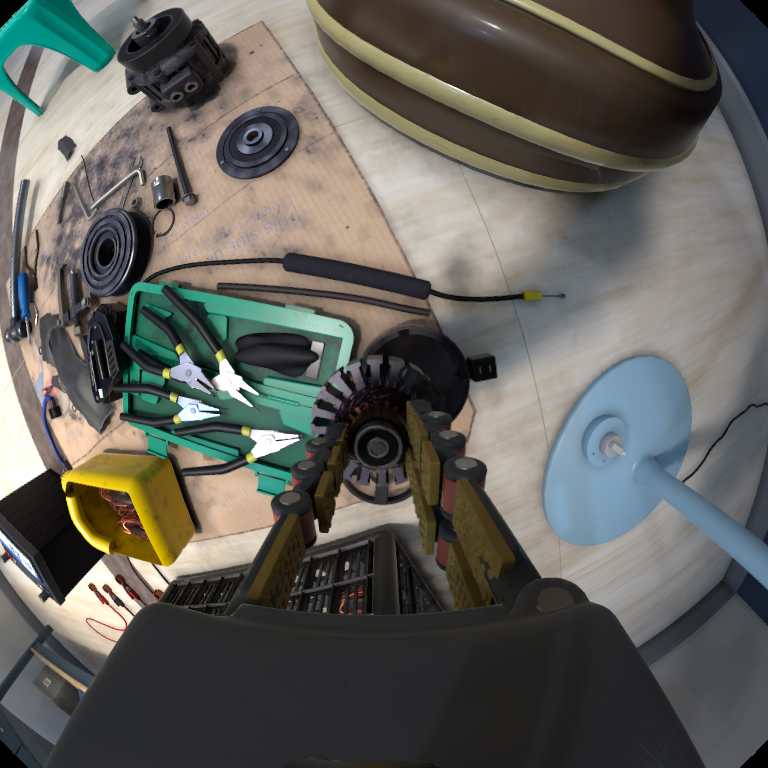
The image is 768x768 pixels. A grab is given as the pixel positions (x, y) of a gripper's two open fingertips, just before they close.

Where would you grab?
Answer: [[148, 202], [191, 184]]

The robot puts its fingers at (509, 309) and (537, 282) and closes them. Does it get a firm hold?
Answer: No

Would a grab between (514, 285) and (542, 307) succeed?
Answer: No

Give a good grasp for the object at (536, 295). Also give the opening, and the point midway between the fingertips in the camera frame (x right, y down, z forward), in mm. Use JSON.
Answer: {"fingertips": [[524, 281], [524, 310]], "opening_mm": 33, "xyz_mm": [159, -100, 324]}

